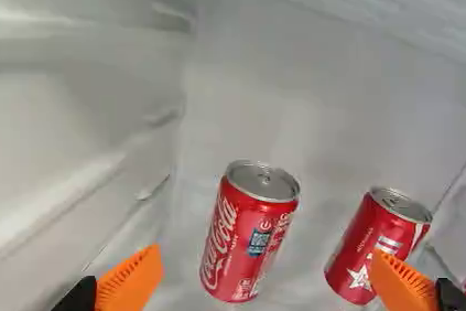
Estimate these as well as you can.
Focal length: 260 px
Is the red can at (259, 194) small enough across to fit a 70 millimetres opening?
yes
